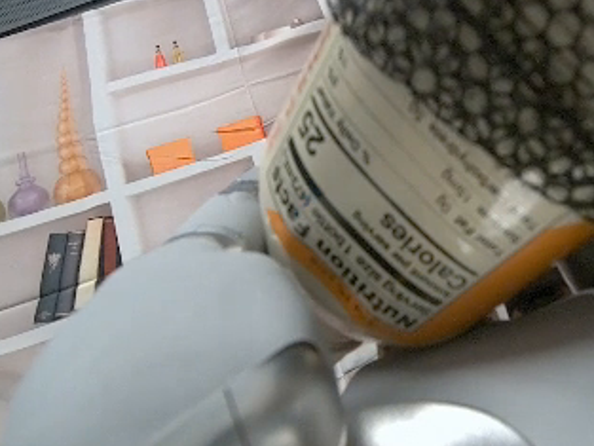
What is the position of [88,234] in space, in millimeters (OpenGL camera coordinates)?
(-246, -12, -598)

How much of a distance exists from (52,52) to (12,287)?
0.323m

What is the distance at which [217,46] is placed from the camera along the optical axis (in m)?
0.682

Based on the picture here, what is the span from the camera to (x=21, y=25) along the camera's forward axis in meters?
1.439

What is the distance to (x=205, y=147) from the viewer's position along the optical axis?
2.036 feet

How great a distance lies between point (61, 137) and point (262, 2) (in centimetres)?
33.9

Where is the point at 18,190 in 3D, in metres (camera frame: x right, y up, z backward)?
(-0.339, 0.038, -0.634)

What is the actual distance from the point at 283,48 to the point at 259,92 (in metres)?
0.082

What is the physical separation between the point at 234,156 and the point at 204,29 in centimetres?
21.8

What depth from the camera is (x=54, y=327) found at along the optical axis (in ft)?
1.840

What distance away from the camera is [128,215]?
0.599m

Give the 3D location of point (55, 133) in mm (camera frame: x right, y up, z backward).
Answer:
(-310, 111, -658)

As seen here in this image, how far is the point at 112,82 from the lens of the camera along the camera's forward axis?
0.680 m

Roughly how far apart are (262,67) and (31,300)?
0.397 m

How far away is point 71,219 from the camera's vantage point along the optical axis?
60.9 centimetres

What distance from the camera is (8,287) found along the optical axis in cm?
58.8

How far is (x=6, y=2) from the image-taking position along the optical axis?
1.380 metres

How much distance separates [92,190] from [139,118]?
0.359 feet
